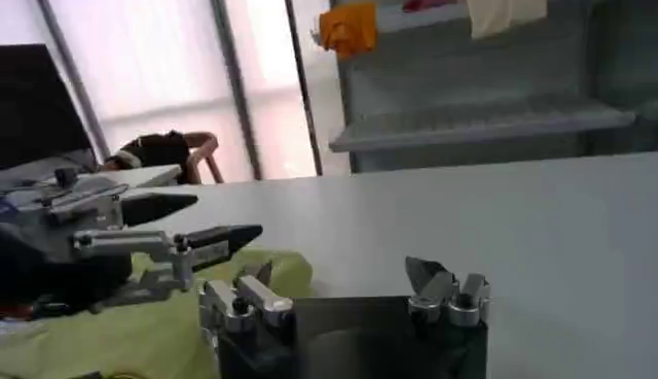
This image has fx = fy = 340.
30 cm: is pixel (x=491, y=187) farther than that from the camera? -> Yep
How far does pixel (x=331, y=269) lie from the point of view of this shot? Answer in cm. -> About 36.9 cm from the camera.
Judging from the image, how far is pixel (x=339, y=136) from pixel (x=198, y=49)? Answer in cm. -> 115.6 cm or so.
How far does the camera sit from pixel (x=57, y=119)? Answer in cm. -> Its depth is about 105.4 cm.
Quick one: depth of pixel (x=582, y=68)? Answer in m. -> I'd say 1.218 m.
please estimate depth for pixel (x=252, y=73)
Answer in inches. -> Its depth is about 73.0 in.
